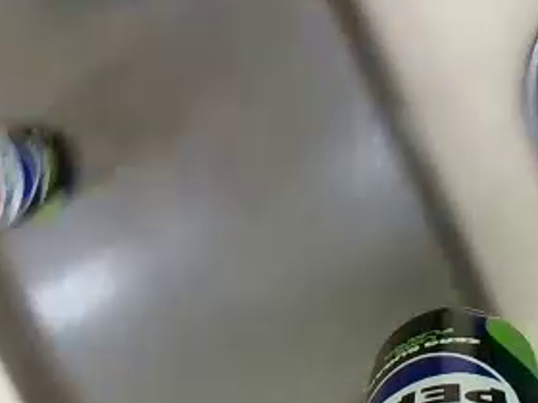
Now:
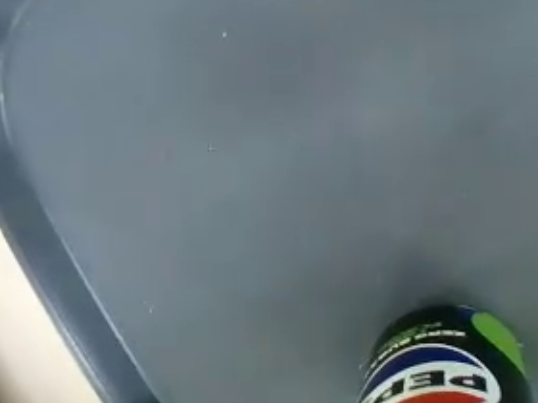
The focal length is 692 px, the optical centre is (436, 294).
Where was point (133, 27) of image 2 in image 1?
out of view
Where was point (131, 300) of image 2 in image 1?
out of view
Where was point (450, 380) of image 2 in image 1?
moved
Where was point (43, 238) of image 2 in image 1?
out of view
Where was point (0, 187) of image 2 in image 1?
out of view
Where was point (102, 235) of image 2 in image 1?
out of view
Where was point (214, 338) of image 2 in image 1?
out of view
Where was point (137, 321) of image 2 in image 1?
out of view
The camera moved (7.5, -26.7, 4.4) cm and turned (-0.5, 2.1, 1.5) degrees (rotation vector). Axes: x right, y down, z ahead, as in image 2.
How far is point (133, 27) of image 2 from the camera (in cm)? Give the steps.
Match in image 1: out of view, so can't triangulate
Estimated depth ≈ 19.8 cm
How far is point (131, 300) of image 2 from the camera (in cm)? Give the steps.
Match in image 1: out of view, so can't triangulate
Estimated depth ≈ 22.8 cm
